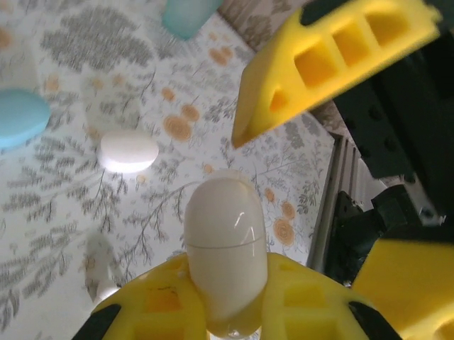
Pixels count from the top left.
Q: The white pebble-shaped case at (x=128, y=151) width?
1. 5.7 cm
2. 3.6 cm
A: 1
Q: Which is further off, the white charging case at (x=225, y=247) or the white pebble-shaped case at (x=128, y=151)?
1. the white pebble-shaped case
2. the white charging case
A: 1
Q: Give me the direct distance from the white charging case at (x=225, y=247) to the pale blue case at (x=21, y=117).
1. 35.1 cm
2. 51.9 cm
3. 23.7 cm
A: 3
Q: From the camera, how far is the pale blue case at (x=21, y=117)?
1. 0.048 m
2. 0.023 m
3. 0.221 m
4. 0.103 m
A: 3
